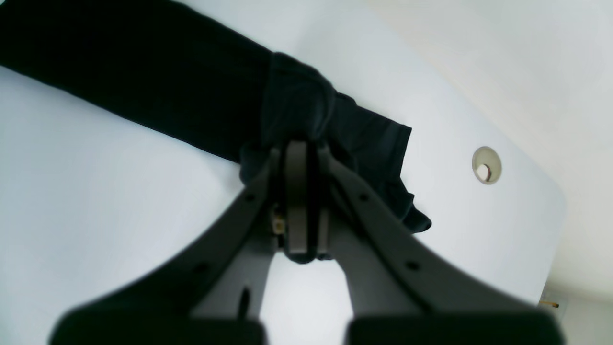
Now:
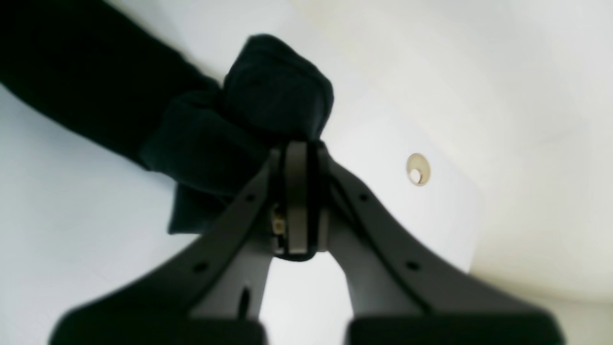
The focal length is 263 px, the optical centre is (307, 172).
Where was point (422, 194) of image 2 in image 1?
[491, 193]
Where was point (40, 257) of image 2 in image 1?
[100, 249]
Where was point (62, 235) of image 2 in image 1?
[119, 228]
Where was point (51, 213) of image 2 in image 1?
[110, 206]
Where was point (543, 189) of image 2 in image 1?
out of view
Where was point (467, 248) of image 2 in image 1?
[540, 256]
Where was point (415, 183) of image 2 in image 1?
[483, 180]
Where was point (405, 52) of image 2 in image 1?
[478, 28]
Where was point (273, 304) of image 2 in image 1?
[323, 307]
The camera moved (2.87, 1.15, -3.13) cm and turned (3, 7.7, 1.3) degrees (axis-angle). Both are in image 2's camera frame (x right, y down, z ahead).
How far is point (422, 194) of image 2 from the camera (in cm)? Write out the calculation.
In image 1: (491, 193)
Lens distortion: small
Corrected for the turn = (491, 193) rotated by (-3, -7.7, -1.3) degrees = (444, 201)
Parallax in x = 444 − 422 = 22 px
Pixels from centre = 444 − 307 = 137 px
Depth = (focal length × move right − pixels from centre × move ahead) / parallax = (263 × 2.87 − 137 × (-3.13)) / 22 = (754.81 − (-428.81)) / 22 = 1183.62 / 22 = 53.8 cm
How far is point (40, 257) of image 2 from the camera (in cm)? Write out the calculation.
In image 1: (100, 249)
Lens distortion: small
Corrected for the turn = (100, 249) rotated by (-3, -7.7, -1.3) degrees = (33, 281)
Parallax in y = 281 − 257 = 24 px
Pixels from centre = 281 − 172 = 109 px
Depth = (focal length × move down − pixels from centre × move ahead) / parallax = (263 × 1.15 − 109 × (-3.13)) / 24 = (302.45 − (-341.17)) / 24 = 643.62 / 24 = 26.8 cm
